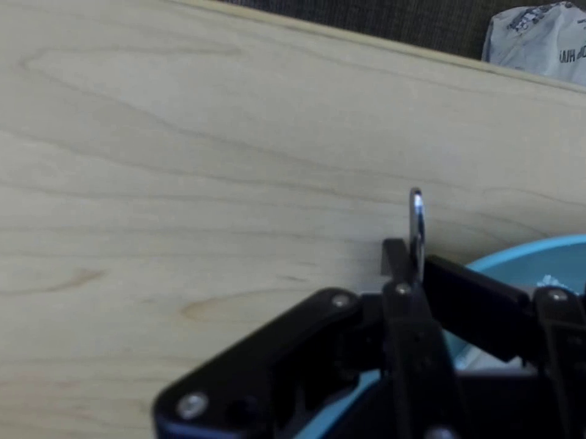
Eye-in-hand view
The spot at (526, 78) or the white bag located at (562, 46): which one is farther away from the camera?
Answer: white bag located at (562, 46)
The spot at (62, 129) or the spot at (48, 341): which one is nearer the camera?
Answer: spot at (62, 129)
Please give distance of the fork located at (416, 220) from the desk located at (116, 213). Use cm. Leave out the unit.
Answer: 10.0
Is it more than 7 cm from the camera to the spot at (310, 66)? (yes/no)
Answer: Yes.
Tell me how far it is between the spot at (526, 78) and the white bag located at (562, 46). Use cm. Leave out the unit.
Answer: 104.8
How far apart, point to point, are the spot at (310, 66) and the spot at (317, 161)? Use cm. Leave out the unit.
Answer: 3.1
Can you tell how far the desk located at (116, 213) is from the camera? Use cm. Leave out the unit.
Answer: 14.8
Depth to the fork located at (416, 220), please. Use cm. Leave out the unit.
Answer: 15.5
